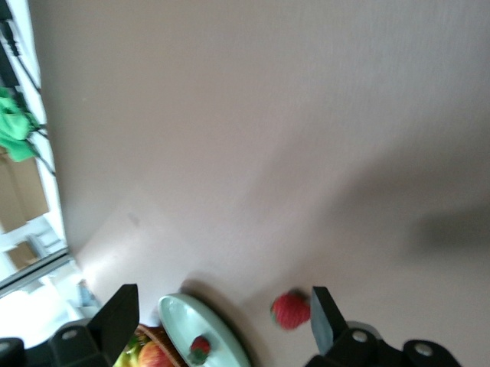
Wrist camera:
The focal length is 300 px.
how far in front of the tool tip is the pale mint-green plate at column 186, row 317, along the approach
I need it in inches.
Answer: 12.1 in.
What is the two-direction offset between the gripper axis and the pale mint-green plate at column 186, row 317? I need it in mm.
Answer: 87 mm to the left, 199 mm down.
